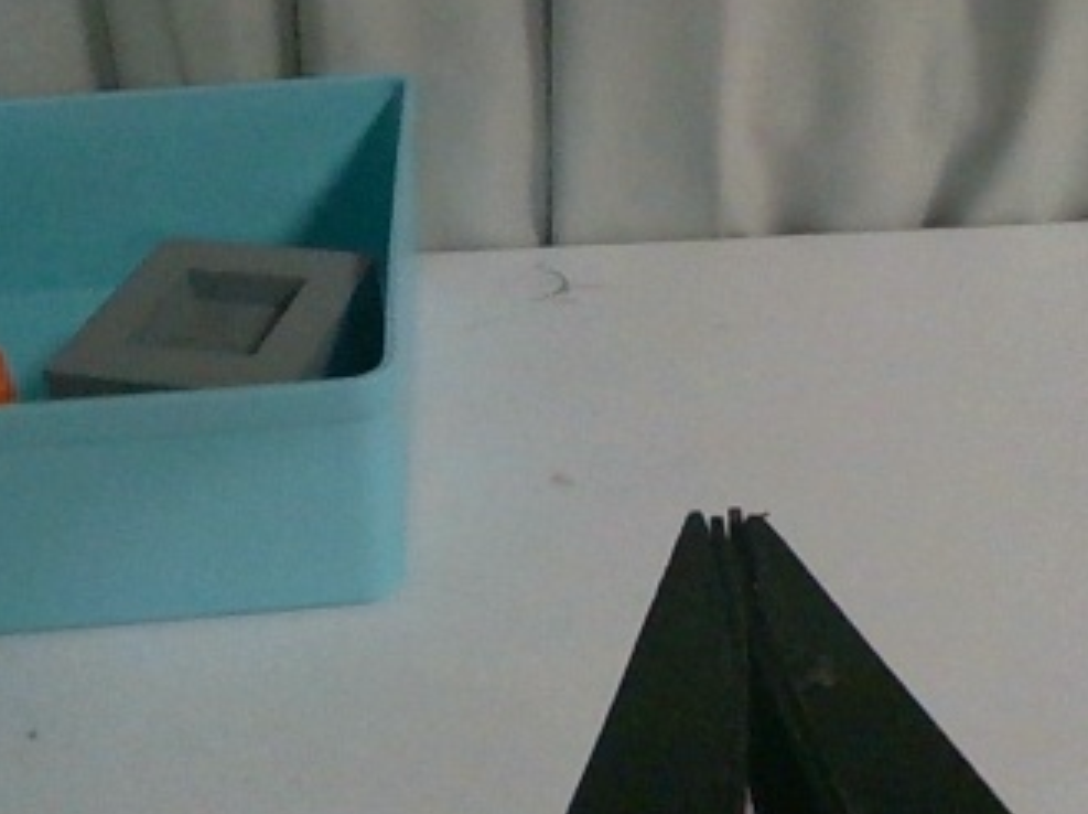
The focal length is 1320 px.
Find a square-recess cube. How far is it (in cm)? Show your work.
Pixel: (209, 312)
Endpoints: (90, 320), (347, 303)
Apparent size = sqrt((347 - 90)^2 + (320 - 303)^2) = 258 px
Real size: about 9.0 cm
Depth = focal length * real size / apparent size = 1320 * 9.0 / 258 = 46.0 cm
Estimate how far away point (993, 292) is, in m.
0.620
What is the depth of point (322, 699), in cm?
42.7
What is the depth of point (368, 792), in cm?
39.6
